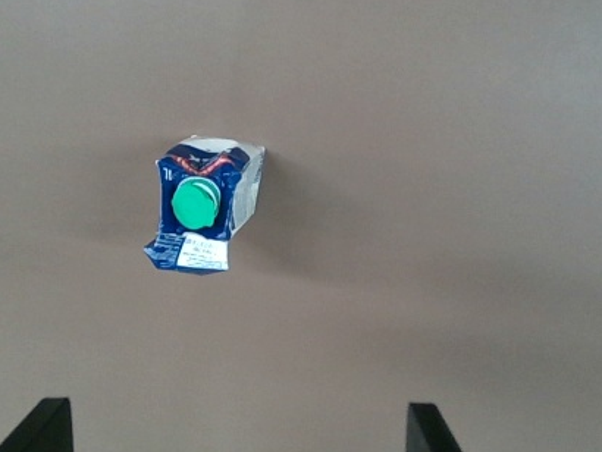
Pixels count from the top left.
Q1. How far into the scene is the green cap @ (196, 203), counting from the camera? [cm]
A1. From where the picture was taken, the green cap @ (196, 203) is about 38.1 centimetres away.

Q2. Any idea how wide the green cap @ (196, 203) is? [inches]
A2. The real width of the green cap @ (196, 203) is roughly 1.3 inches.

